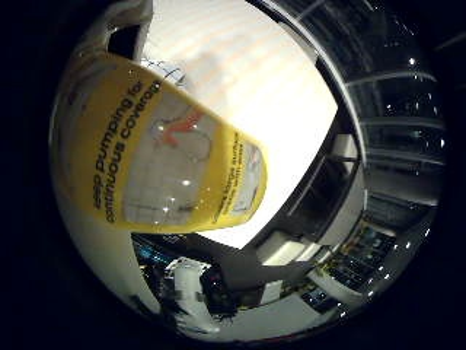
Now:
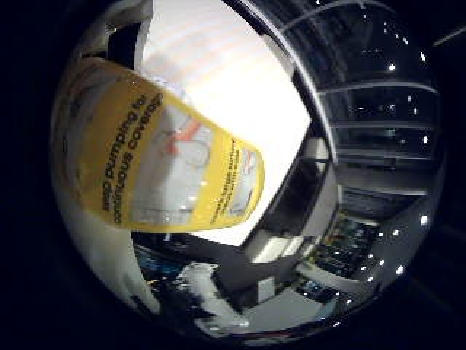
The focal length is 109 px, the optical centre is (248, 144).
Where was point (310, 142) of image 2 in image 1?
[338, 139]
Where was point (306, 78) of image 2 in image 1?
[331, 66]
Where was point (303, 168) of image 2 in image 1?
[329, 168]
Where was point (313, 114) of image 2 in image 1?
[343, 107]
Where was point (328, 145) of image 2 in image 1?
[357, 143]
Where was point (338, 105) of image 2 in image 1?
[366, 98]
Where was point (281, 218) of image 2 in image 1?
[300, 221]
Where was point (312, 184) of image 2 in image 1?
[338, 186]
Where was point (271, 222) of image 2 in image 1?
[288, 225]
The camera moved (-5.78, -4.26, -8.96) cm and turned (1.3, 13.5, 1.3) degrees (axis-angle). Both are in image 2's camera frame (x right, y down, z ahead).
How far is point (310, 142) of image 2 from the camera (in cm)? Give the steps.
Same point in image 1: (338, 139)
Lens distortion: too large to triangulate
Depth ≈ 177.8 cm
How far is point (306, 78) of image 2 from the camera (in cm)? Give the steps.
Same point in image 1: (331, 66)
Lens distortion: too large to triangulate
Depth ≈ 152.1 cm
